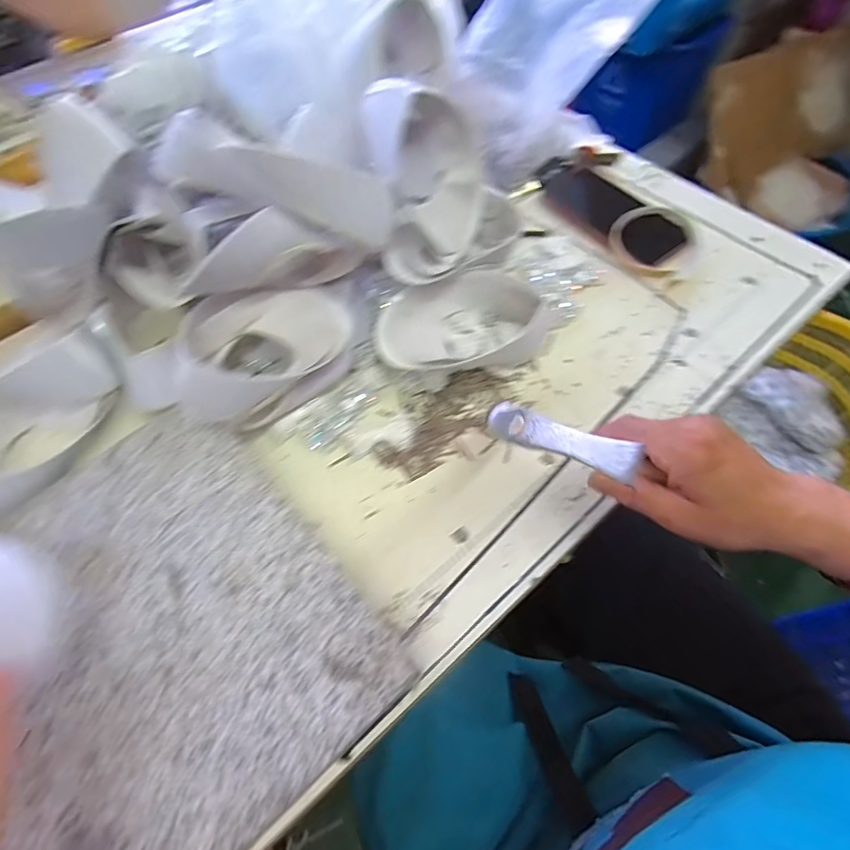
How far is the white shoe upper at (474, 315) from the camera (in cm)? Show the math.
Opposite edges: (374, 334), (552, 314)
Real span ≈ 16.7 cm
Span in the image = √((552 - 374)² + (334 - 314)²) = 179 px
Focal length ≈ 480 px
Distance from the camera = focal length · real span / span in the image = 480 · 16.7 / 179 = 44.8 cm
